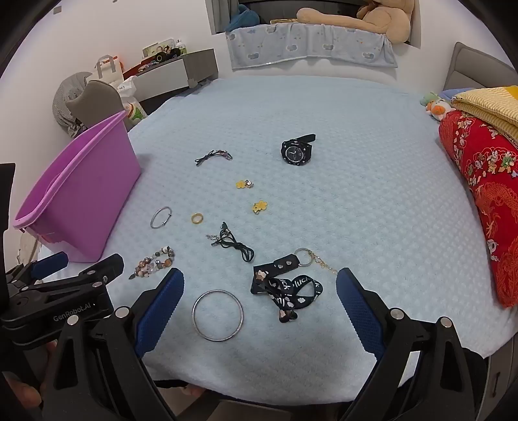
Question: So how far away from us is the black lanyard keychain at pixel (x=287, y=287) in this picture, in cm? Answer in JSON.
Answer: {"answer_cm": 22.7}

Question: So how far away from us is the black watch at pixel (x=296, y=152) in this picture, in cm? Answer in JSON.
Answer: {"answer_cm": 39.8}

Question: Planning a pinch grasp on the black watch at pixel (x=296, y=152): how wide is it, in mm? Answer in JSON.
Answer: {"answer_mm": 69}

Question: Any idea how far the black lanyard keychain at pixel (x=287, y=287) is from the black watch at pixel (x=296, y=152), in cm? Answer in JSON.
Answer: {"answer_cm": 28.4}

